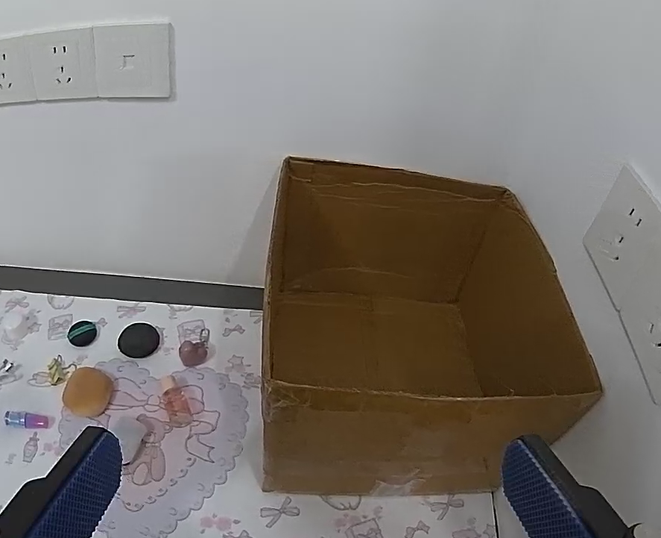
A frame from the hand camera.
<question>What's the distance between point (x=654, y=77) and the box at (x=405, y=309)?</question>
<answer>approximately 0.440 meters</answer>
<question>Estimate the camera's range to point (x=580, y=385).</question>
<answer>approximately 0.341 meters</answer>
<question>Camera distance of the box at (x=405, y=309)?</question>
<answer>approximately 0.628 meters</answer>
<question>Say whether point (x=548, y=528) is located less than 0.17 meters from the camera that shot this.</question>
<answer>yes</answer>
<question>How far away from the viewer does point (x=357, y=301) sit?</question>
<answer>approximately 0.626 meters</answer>
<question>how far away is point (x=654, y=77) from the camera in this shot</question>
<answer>approximately 0.266 meters</answer>
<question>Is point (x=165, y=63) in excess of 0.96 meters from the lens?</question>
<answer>no</answer>
